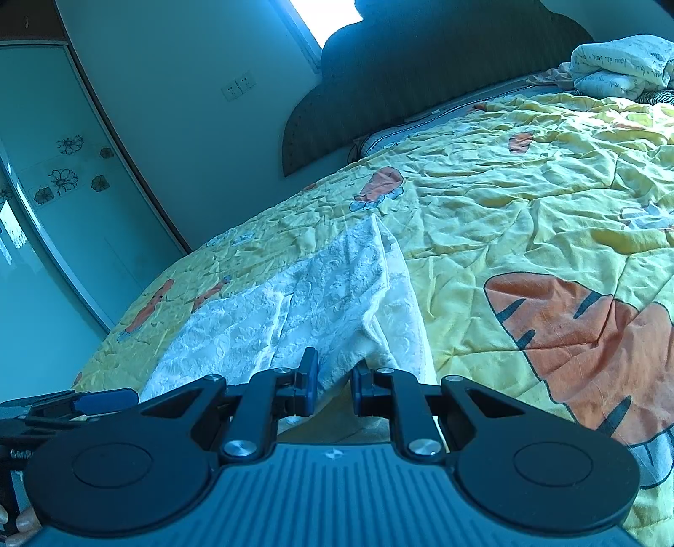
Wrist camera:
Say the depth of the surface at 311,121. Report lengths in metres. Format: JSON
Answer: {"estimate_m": 1.372}
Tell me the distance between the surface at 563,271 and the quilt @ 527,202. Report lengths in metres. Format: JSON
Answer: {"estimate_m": 0.117}
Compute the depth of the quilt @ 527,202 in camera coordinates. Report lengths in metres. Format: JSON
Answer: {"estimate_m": 0.269}
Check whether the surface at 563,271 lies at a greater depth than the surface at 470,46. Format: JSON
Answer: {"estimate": false}
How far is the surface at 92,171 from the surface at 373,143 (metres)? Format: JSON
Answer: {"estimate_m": 1.356}
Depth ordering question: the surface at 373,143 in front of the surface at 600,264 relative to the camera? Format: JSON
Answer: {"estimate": false}
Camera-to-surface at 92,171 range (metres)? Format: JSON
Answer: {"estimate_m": 1.166}
